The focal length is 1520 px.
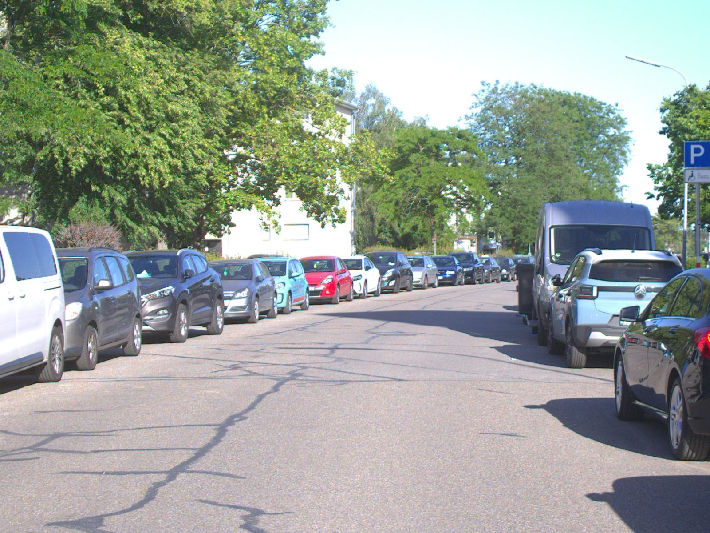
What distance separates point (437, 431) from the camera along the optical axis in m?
12.8

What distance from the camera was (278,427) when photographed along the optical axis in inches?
513

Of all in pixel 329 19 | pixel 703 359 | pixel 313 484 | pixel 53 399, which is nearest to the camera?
pixel 313 484

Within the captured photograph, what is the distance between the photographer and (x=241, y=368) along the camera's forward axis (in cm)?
1955

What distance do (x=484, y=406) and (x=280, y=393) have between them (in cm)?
235

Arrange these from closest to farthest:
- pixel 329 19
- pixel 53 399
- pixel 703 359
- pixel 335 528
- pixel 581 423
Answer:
pixel 335 528
pixel 703 359
pixel 581 423
pixel 53 399
pixel 329 19

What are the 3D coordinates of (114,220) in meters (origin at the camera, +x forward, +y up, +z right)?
(53.75, 1.62, -8.50)

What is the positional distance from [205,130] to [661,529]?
169 ft

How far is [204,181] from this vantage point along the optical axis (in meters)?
59.8

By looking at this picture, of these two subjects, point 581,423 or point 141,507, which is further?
point 581,423

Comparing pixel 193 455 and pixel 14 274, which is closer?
pixel 193 455

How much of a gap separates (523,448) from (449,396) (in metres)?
4.13

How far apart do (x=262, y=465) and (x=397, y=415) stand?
3.57 m

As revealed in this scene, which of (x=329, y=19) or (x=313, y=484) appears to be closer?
(x=313, y=484)

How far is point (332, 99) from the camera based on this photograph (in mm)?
66503

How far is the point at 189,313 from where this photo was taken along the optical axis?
2616 centimetres

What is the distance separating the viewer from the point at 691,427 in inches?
443

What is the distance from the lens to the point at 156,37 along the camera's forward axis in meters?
54.8

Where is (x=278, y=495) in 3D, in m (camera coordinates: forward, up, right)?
(9.41, -1.41, -0.47)

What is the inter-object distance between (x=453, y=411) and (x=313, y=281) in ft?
86.4

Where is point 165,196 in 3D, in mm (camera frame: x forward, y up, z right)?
(60215, 2771, -7513)

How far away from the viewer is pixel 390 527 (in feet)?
27.5

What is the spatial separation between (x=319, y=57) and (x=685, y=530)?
58.9 m
